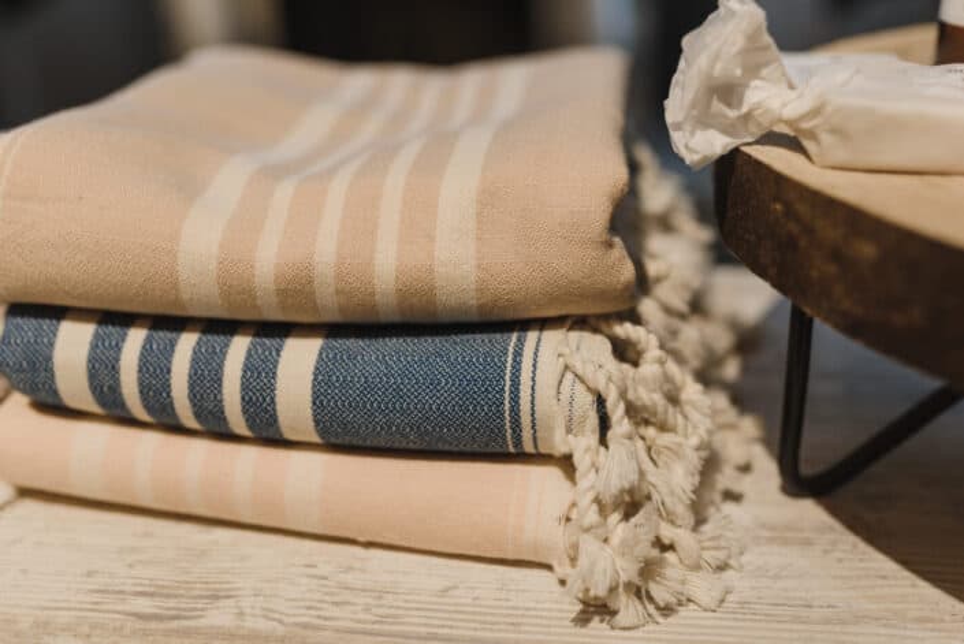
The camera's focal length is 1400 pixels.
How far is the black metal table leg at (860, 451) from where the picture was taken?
57.6 centimetres
